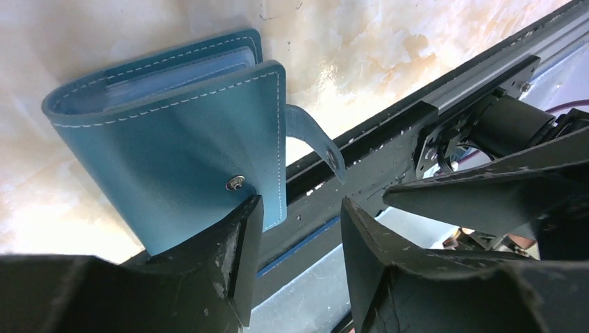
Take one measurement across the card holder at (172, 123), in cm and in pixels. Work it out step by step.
True size: about 7.8 cm
Opposite edges: (107, 197), (285, 77)
Apparent size = sqrt((285 - 107)^2 + (197 - 77)^2) = 215 px
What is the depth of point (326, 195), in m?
0.246
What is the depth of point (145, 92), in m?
0.101
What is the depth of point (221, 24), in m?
0.113
